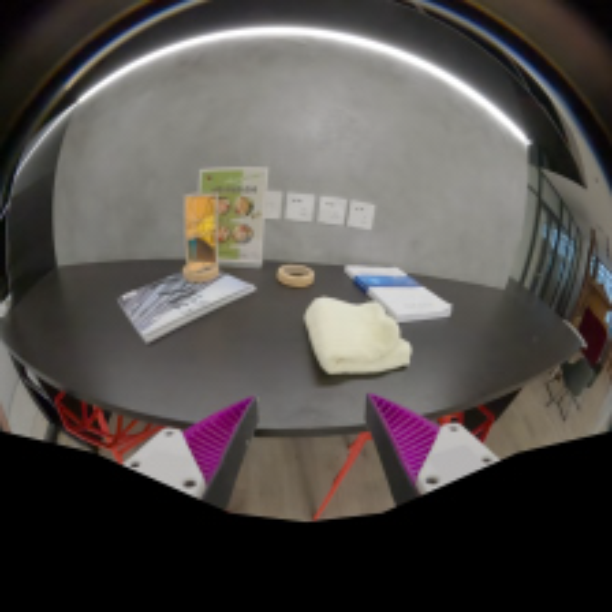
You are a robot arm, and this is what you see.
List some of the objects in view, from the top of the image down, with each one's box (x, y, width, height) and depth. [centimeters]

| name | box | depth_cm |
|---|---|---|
| green poster | [199, 167, 69, 98] | 62.2 |
| white wall socket | [284, 191, 30, 30] | 70.9 |
| white wall socket | [265, 191, 16, 28] | 68.9 |
| white wall socket | [317, 197, 30, 27] | 72.7 |
| white wall socket | [347, 199, 27, 31] | 74.0 |
| tape roll | [276, 265, 38, 22] | 69.5 |
| blue and white book | [344, 265, 110, 57] | 63.5 |
| cream cloth | [303, 298, 110, 76] | 39.8 |
| red metal chair | [437, 404, 58, 39] | 51.5 |
| red metal chair | [314, 432, 58, 90] | 69.6 |

